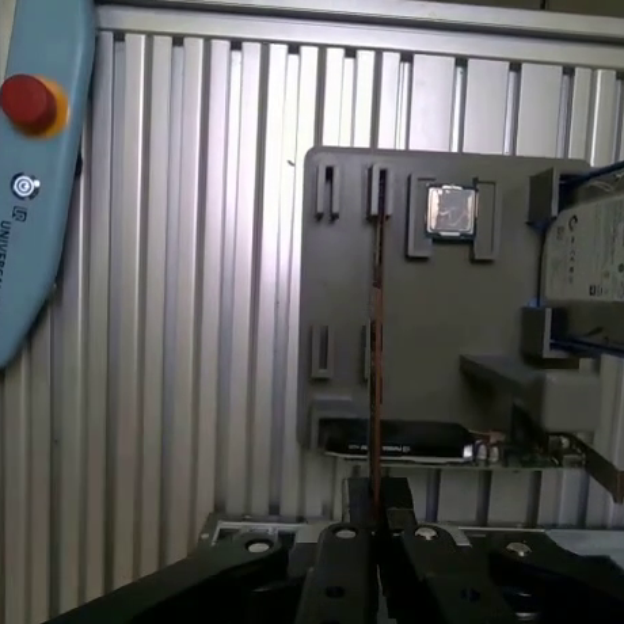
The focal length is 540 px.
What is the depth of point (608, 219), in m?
0.30
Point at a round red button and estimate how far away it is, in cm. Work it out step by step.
Position in the image: (27, 102)
Opposite edges: (9, 119), (47, 86)
Apparent span = √((47 - 9)² + (119 - 86)²) = 50 px
True span ≈ 3.0 cm
Distance from the camera = focal length · true span / apparent span = 540 · 3.0 / 50 = 32.4 cm
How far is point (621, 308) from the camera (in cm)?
28.9
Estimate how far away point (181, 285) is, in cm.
37.8
